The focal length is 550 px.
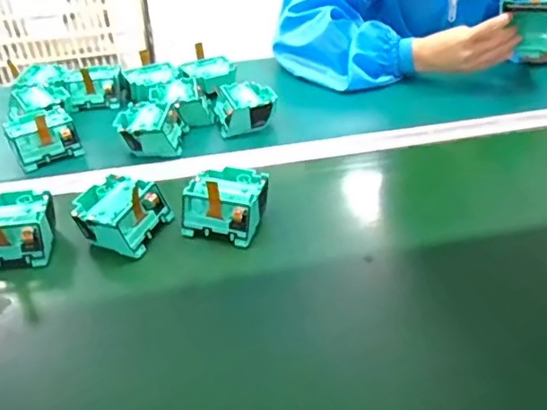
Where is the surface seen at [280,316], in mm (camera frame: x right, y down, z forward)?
(6, 99, 487)

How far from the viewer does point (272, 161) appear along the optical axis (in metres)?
0.669

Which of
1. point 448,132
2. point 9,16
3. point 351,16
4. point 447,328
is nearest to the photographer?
point 447,328

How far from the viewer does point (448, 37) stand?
0.755m

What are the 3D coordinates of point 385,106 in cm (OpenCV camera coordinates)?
(17.9, -15.9, 87.8)

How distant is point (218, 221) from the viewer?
545 millimetres

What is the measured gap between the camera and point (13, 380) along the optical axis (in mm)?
437

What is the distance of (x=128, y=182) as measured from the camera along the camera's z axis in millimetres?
563

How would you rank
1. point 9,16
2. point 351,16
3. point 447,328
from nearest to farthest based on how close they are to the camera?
point 447,328, point 351,16, point 9,16

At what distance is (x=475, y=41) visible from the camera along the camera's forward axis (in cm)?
76.0

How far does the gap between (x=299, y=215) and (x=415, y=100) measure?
36.7 centimetres

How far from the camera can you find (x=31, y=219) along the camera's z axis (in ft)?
1.719

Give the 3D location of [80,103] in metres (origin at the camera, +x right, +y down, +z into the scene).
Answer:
(-0.272, -0.143, 0.771)

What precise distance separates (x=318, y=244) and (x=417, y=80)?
0.392 meters

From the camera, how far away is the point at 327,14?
2.657ft

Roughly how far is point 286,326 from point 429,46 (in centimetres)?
48.5

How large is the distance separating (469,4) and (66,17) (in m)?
0.931

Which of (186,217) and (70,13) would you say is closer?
(186,217)

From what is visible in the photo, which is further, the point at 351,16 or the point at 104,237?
the point at 351,16

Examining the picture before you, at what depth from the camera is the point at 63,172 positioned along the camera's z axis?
0.668 meters

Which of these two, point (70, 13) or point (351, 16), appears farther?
point (70, 13)

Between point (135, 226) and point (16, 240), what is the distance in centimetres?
11.1

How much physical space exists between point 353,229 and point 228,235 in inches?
6.14
